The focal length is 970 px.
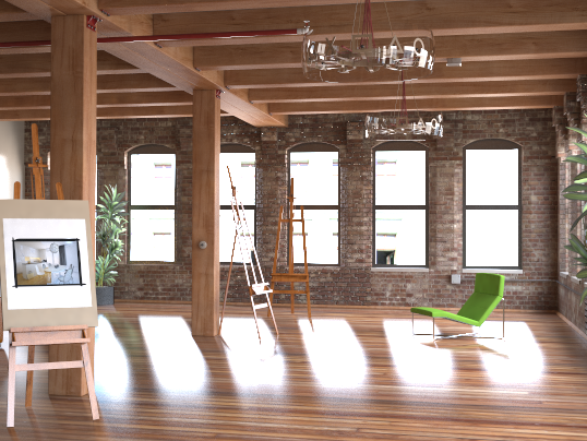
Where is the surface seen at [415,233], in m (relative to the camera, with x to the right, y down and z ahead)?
(2.04, 0.21, 16.58)

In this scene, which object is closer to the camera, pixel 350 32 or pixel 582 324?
pixel 350 32

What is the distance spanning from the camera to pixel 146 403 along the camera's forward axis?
7.44 metres

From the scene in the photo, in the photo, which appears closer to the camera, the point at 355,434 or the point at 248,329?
the point at 355,434

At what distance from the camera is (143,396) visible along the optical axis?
7.72 meters

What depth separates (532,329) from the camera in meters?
13.5

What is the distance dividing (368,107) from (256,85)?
307 centimetres

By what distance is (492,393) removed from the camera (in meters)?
8.22

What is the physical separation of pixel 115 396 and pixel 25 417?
3.35 ft

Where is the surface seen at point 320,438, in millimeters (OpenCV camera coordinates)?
(169, 1416, 6346)

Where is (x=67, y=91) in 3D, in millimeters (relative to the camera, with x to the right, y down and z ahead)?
(-1833, -1048, 7696)

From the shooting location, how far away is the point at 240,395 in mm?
7861

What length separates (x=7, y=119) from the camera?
51.4 feet

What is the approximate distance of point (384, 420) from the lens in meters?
6.97

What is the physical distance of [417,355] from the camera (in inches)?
416

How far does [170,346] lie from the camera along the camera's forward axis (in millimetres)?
10951

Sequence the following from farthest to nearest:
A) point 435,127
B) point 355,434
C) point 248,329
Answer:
point 248,329 > point 435,127 > point 355,434

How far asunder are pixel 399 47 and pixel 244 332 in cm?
745

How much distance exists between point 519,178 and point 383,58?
1118cm

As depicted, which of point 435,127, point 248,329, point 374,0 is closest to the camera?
point 374,0

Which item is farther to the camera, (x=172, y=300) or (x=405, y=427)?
(x=172, y=300)

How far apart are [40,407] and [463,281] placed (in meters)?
10.3

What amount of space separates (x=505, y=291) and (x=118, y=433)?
35.7 feet
